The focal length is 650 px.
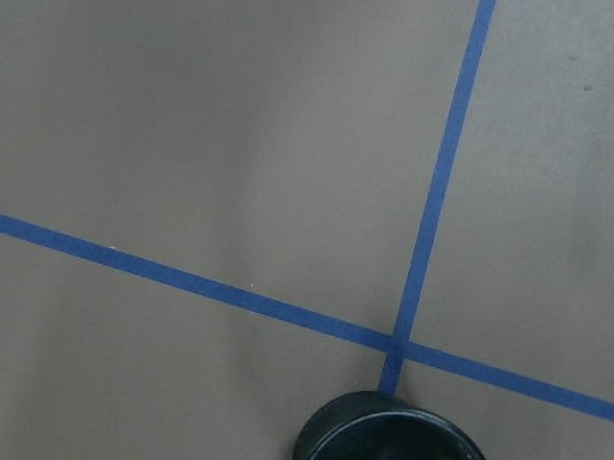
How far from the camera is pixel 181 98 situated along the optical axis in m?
0.39

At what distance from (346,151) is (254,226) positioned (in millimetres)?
71

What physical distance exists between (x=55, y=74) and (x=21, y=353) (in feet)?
0.54

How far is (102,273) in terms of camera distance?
378mm

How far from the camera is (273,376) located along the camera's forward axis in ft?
1.22

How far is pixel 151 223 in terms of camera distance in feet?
1.25

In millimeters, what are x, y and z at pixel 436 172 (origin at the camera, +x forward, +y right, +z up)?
(391, 78, 34)

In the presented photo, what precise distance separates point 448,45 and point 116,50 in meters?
0.20

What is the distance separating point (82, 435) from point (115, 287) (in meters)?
0.08

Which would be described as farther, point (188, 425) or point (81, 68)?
point (81, 68)

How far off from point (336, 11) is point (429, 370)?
22.4 cm

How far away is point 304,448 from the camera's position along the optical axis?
352mm

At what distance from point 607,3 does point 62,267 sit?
1.221 ft

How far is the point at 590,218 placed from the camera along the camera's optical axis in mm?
390

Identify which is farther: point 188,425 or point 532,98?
point 532,98

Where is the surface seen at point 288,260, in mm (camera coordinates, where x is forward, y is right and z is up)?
(381, -11, -17)

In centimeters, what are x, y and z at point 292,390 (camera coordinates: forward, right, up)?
(37.2, -0.8, -8.9)

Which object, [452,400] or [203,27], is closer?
[452,400]

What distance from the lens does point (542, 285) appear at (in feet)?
1.26

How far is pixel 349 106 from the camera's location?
1.296 ft

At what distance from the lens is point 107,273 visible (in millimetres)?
378
